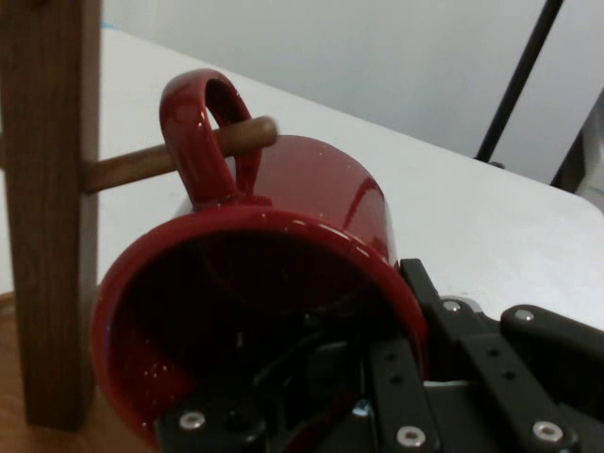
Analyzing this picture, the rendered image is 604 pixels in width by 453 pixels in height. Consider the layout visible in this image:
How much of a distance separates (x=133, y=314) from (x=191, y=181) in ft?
0.162

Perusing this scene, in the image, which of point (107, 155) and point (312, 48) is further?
point (312, 48)

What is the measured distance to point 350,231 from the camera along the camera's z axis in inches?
5.49

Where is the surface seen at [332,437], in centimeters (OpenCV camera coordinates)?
(0.5, 3.8, 10.3)

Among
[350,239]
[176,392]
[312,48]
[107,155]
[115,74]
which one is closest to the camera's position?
[350,239]

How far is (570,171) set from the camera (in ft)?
3.678

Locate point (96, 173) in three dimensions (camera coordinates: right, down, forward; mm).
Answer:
(-64, -16, 179)

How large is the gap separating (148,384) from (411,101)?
918mm

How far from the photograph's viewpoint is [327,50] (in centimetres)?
99.9

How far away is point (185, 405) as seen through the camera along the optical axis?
115 mm

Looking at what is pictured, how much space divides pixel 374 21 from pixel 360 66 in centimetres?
7.9

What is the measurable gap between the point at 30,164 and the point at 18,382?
13.6 cm

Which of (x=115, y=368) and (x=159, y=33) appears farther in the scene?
(x=159, y=33)

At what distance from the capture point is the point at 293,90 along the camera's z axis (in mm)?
1053

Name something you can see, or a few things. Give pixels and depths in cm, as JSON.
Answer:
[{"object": "mug tree", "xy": [47, 236], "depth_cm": 18.4}]

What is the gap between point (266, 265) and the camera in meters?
0.214

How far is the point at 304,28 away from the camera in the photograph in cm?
98.7

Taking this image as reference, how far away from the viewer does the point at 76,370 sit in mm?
222
